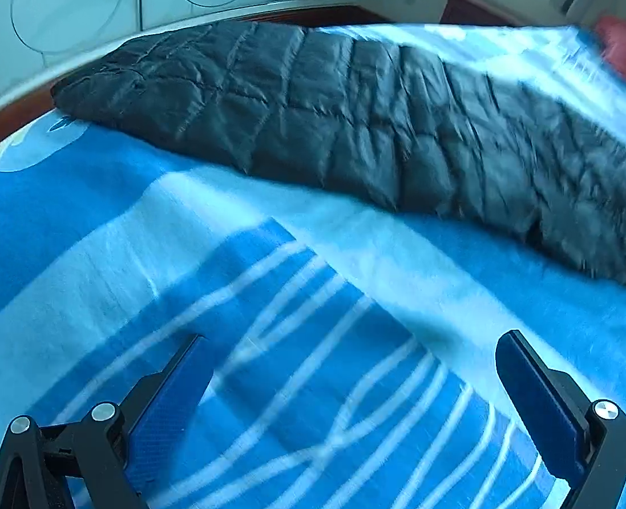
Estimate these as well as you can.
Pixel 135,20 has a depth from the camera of 46 inches.
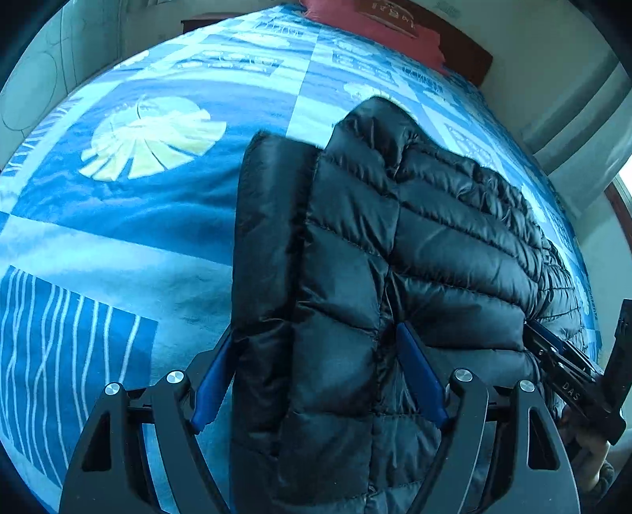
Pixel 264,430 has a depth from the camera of 3 inches.
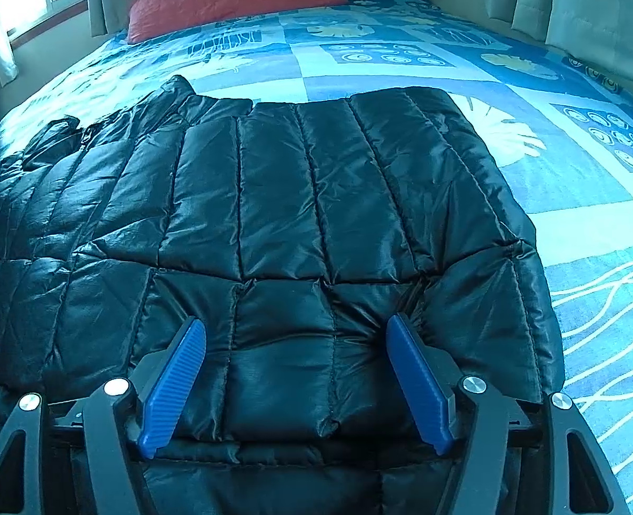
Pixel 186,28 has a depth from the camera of 33 inches.
